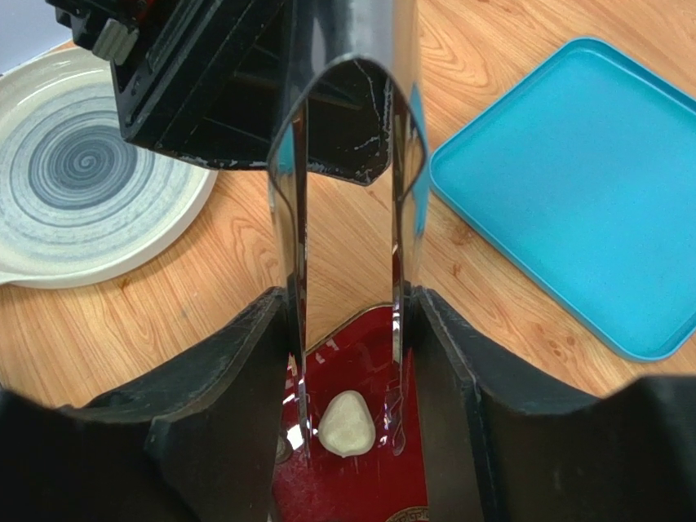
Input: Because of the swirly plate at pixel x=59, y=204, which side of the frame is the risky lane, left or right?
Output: Left
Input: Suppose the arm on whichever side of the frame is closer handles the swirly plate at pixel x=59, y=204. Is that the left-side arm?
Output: Yes
